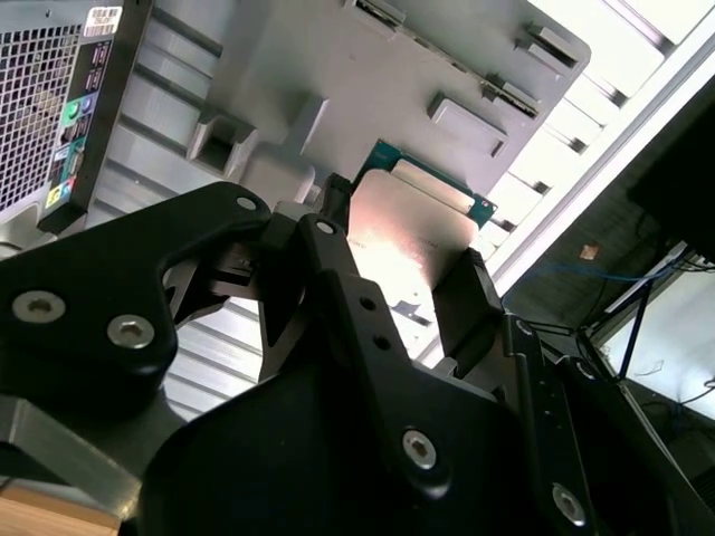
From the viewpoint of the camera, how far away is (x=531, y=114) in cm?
29.1

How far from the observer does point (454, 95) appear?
305 mm

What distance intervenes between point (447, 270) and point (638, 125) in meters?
0.264

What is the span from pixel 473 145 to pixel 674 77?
0.143 m

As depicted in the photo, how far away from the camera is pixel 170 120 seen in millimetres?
324

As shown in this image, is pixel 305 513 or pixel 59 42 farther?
pixel 59 42

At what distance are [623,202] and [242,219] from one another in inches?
54.88

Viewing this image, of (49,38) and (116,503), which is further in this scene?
(49,38)

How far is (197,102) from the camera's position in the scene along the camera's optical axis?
0.317m

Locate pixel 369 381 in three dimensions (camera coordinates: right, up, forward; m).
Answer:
(0.002, -0.019, 0.071)

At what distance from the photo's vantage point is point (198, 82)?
0.310m

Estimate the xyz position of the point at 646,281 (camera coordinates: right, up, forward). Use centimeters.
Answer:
(71.7, -4.1, 108.4)

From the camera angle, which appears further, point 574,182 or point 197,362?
point 197,362

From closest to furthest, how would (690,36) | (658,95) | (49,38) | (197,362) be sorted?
(49,38)
(690,36)
(658,95)
(197,362)

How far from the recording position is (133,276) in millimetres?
74

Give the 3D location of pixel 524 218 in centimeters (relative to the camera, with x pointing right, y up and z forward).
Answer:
(13.8, 3.9, 36.3)

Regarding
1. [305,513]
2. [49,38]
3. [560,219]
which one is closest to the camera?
[305,513]

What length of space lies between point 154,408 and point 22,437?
17 mm

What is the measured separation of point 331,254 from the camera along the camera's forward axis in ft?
0.335

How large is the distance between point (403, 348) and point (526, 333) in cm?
4.9

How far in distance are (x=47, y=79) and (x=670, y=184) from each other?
4.329ft

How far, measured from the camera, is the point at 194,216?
0.096 m

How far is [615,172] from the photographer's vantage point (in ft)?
1.113
